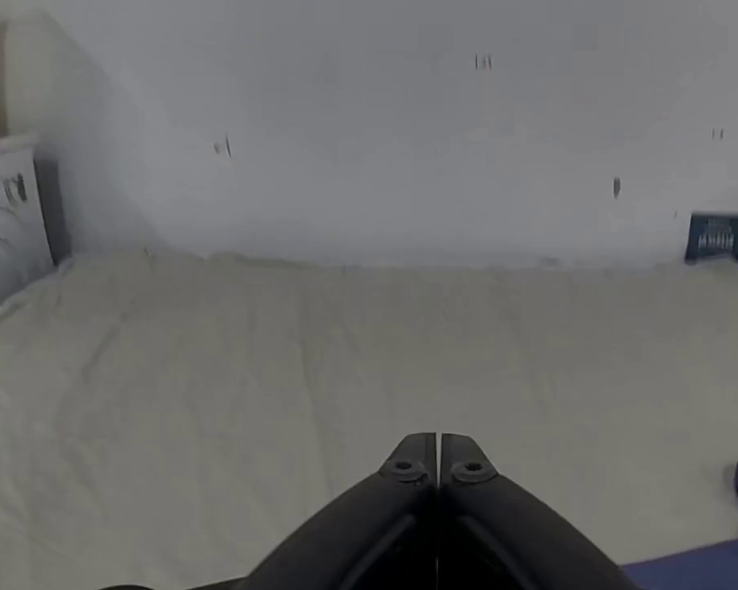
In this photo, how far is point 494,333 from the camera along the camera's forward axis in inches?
28.66

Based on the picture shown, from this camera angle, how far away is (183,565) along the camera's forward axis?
36.7cm

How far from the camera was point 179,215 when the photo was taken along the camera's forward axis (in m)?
1.21

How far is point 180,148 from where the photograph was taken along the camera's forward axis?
113.2cm

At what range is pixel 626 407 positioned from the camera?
519 millimetres

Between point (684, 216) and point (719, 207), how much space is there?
11.2 cm

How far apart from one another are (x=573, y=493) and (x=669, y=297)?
56.9cm

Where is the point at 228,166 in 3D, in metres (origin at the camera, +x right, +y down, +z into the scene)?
(-0.370, -0.319, 1.127)

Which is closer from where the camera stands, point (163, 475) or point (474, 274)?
point (163, 475)

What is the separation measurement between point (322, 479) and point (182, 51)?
1.07 meters

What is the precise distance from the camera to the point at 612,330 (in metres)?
0.70

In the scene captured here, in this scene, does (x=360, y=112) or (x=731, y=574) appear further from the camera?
(x=360, y=112)

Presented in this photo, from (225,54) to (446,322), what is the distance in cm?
83.9

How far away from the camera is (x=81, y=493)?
0.43m

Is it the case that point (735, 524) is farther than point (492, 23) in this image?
No

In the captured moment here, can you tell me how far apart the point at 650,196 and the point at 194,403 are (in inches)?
41.97

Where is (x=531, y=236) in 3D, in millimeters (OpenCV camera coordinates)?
(393, -138, 1060)

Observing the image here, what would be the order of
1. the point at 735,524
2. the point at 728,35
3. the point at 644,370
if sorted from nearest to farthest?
the point at 735,524
the point at 644,370
the point at 728,35

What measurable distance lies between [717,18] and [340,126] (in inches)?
38.68

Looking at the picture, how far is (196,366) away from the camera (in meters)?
0.66

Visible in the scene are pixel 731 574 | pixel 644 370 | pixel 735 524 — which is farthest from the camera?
pixel 644 370

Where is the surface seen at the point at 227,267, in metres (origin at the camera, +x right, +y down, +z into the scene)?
(-0.324, -0.056, 1.026)

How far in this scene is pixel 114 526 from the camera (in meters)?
0.40
